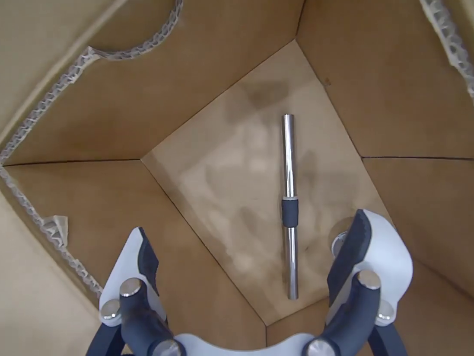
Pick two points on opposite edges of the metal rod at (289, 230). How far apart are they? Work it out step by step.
Real span ≈ 23.2 cm
Endpoints: (289, 114), (289, 299)
Span in pixels = 299 − 114 = 185 px
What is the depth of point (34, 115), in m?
0.10
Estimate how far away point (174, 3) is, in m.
0.09
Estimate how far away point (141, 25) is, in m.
0.09
